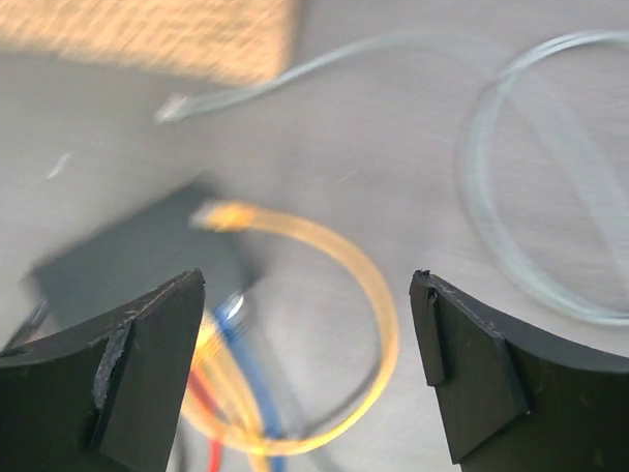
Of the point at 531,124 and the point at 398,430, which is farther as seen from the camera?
the point at 531,124

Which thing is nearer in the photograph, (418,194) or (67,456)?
(67,456)

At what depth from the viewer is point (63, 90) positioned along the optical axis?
35.9 cm

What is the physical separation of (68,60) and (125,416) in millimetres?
382

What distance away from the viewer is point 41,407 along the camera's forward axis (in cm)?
6.3

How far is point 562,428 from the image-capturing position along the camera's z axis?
6.3cm

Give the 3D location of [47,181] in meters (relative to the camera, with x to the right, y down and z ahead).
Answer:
(-0.233, -0.047, 0.351)

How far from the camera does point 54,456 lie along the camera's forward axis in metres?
0.070

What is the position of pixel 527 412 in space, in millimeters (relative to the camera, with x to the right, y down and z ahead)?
(39, 32, 73)

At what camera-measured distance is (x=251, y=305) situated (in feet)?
1.143

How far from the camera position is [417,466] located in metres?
0.341

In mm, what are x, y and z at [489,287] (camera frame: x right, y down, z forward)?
(156, 46, 358)

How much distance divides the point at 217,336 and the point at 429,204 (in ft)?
0.709

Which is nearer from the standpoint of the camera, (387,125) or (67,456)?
(67,456)

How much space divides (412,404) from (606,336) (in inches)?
7.32

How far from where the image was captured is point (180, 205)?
1.082 ft

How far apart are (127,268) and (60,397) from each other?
0.276m

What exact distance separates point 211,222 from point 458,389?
10.24 inches

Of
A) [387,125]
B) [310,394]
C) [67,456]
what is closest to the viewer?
[67,456]

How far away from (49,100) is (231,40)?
182mm

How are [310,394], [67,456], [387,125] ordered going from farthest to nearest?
[387,125] > [310,394] > [67,456]

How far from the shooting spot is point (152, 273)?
323mm

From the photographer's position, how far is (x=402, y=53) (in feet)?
1.237
